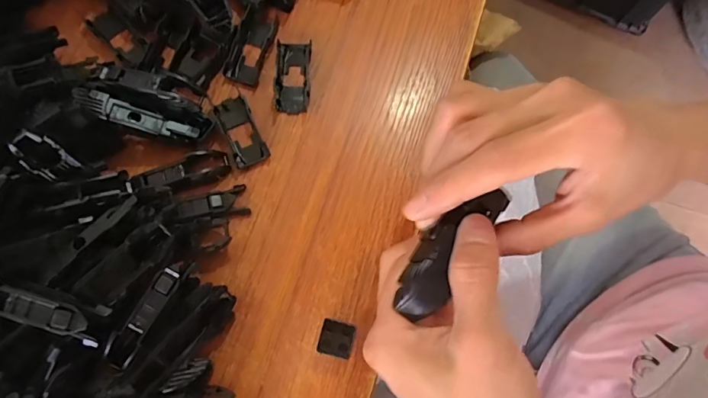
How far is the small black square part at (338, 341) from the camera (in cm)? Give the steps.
Edges: (341, 321), (332, 356)
Physical size ~ 2.1 cm
Size in the image = sqrt((341 - 332)**2 + (356 - 321)**2) = 36 px
Focal length ~ 450 px
Distance from the camera = focal length * physical size / size in the image = 450 * 2.1 / 36 = 26.2 cm
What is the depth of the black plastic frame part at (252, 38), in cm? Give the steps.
Edges: (263, 8), (236, 82)
Physical size ~ 5.5 cm
Size in the image = sqrt((263 - 236)**2 + (82 - 8)**2) = 79 px
Distance from the camera = focal length * physical size / size in the image = 450 * 5.5 / 79 = 31.3 cm
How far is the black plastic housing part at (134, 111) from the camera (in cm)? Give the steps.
Edges: (73, 97), (213, 125)
Physical size ~ 8.8 cm
Size in the image = sqrt((213 - 73)**2 + (125 - 97)**2) = 143 px
Distance from the camera = focal length * physical size / size in the image = 450 * 8.8 / 143 = 27.7 cm
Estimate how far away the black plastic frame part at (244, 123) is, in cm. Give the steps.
Edges: (226, 99), (255, 165)
Physical size ~ 4.8 cm
Size in the image = sqrt((255 - 226)**2 + (165 - 99)**2) = 72 px
Distance from the camera = focal length * physical size / size in the image = 450 * 4.8 / 72 = 30.0 cm
